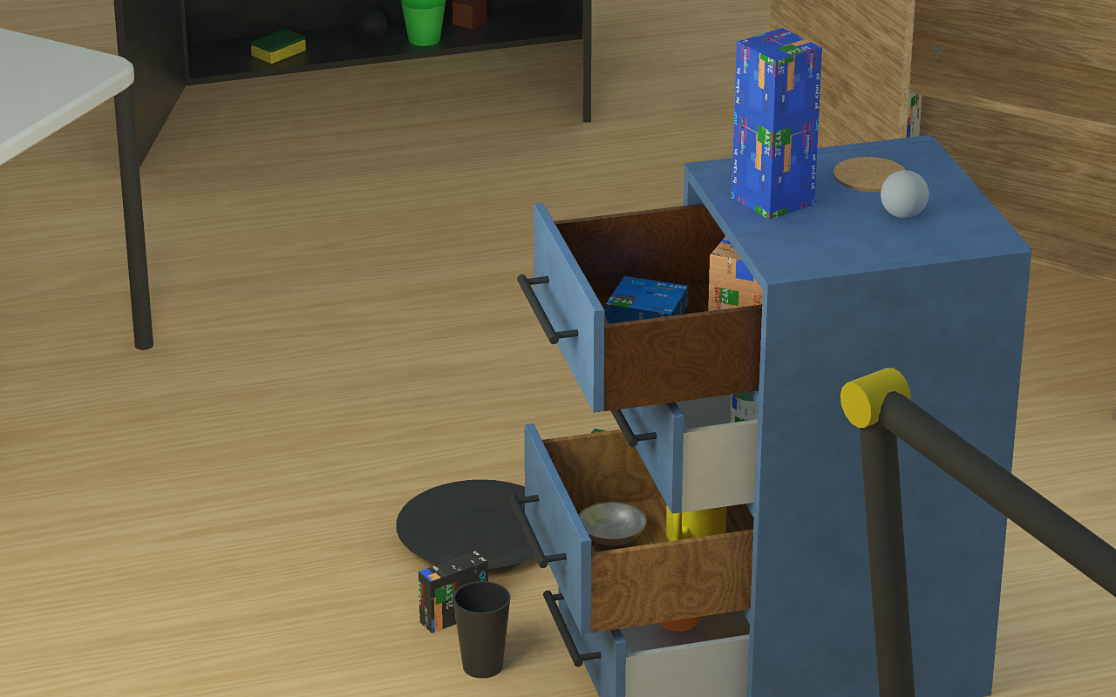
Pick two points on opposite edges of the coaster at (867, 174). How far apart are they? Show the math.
True size ≈ 6.7 cm
Edge pixels: (833, 174), (890, 174)
Size in pixels = 890 - 833 = 57 px
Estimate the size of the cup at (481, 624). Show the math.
True size ≈ 12.0 cm
Edge pixels: (481, 581), (481, 678)
Size in pixels = 678 - 581 = 97 px
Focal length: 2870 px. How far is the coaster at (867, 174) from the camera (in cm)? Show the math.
Distance = focal length · true size / size in pixels = 2870 · 6.7 / 57 = 337.4 cm
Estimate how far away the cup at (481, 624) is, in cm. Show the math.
Distance = focal length · true size / size in pixels = 2870 · 12.0 / 97 = 355.1 cm
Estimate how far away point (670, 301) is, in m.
3.403
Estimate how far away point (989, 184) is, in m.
4.752
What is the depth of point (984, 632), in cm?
350.6
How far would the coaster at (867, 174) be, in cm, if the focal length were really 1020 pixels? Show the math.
Distance = focal length · true size / size in pixels = 1020 · 6.7 / 57 = 119.9 cm
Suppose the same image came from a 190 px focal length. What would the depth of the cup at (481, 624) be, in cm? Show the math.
Distance = focal length · true size / size in pixels = 190 · 12.0 / 97 = 23.5 cm
